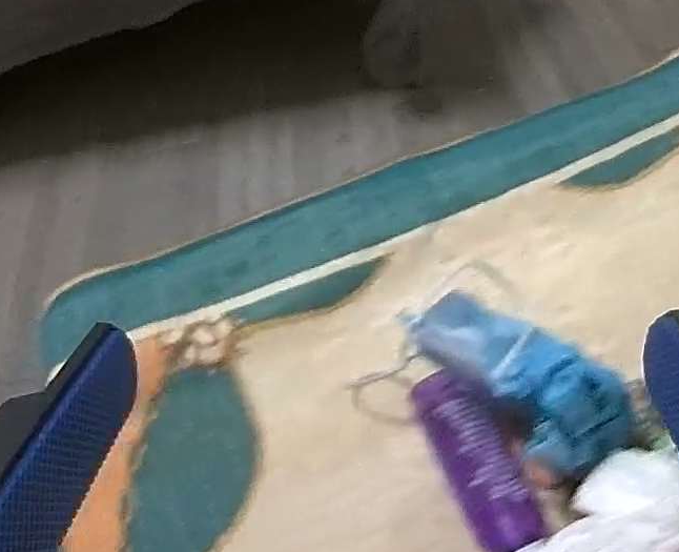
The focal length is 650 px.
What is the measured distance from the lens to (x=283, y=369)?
0.34m

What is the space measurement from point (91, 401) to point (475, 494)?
201 mm

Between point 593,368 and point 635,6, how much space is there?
2.374 ft

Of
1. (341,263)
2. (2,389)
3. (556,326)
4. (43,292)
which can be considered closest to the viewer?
(556,326)

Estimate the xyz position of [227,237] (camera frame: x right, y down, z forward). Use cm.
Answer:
(-6.6, -2.2, 38.0)

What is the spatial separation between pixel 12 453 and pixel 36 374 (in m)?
0.64

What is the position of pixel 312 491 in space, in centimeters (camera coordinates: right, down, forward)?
(-1.4, 10.5, 30.3)

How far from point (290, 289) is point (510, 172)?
14.3cm

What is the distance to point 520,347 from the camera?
269 millimetres

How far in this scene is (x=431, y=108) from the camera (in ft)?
2.42

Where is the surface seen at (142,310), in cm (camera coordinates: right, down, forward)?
(-11.3, 2.3, 36.3)

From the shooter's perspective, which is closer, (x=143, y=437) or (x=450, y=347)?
(x=450, y=347)

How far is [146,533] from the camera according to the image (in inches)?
11.84

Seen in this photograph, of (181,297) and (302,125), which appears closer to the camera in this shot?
(181,297)

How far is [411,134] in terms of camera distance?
723 mm

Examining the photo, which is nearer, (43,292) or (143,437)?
(143,437)

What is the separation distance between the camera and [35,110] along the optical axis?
891mm

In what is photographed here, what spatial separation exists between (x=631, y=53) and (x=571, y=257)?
0.53 m

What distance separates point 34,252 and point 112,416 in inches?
28.26

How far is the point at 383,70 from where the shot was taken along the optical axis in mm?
761

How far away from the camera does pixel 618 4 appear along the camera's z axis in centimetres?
77.7

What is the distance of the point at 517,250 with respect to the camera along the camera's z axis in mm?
344

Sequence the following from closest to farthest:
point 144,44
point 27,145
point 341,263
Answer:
point 341,263 → point 27,145 → point 144,44
